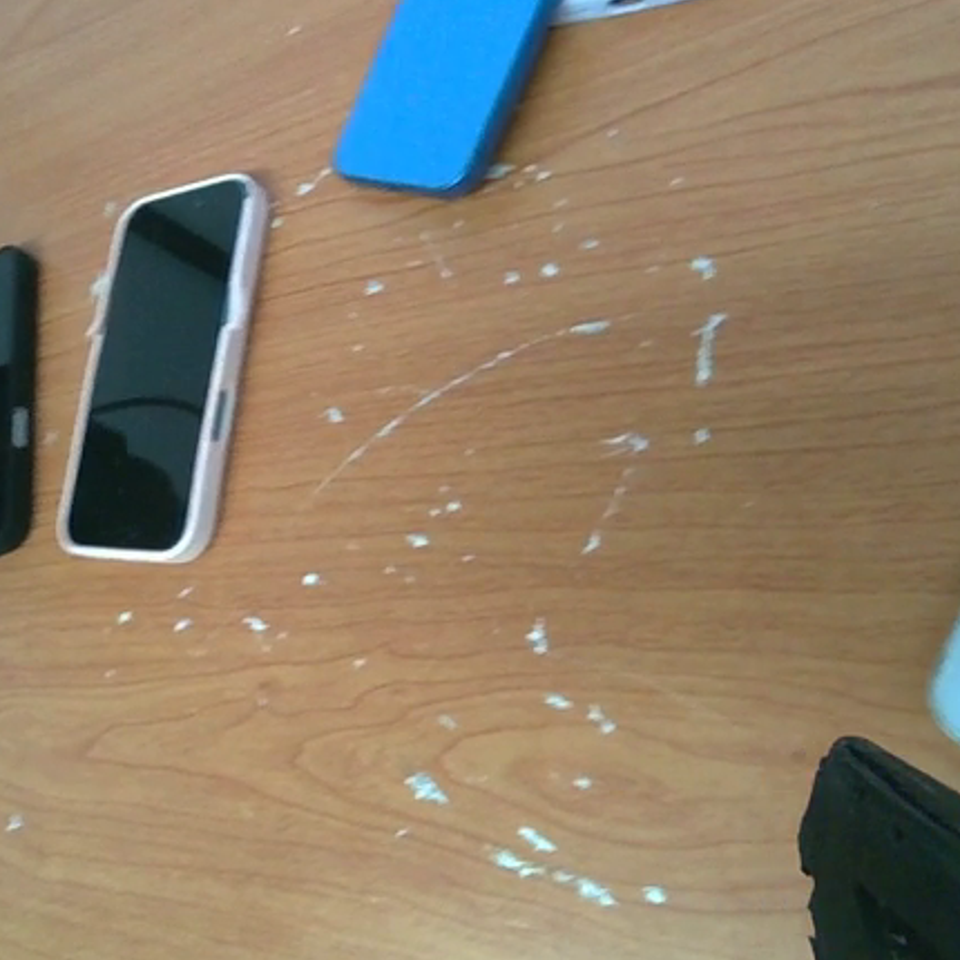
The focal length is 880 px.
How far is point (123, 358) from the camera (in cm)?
34.5
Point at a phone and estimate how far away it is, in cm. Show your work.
Pixel: (181, 277)
Edges: (130, 559), (194, 183)
Apparent size = √((194 - 130)² + (559 - 183)²) = 381 px
True size ≈ 15.1 cm
Depth = focal length × true size / apparent size = 880 × 15.1 / 381 = 34.9 cm
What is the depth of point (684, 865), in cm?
20.6
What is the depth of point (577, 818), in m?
0.222
